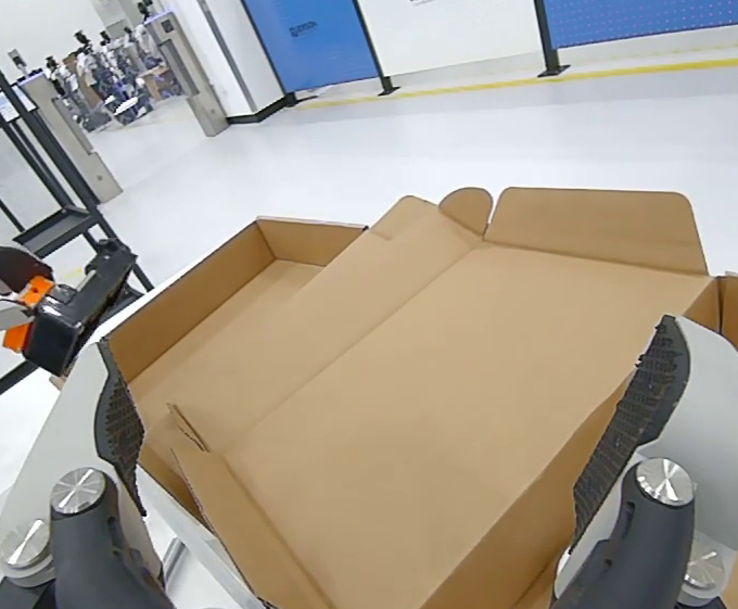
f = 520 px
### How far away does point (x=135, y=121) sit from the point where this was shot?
approx. 537 centimetres

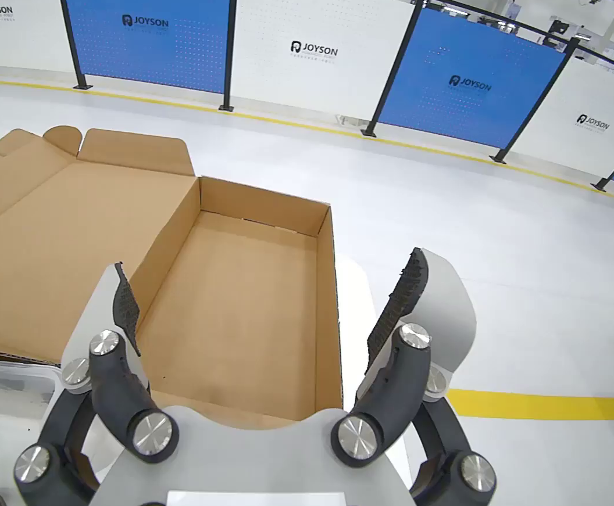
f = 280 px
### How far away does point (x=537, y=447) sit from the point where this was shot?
approx. 106 centimetres

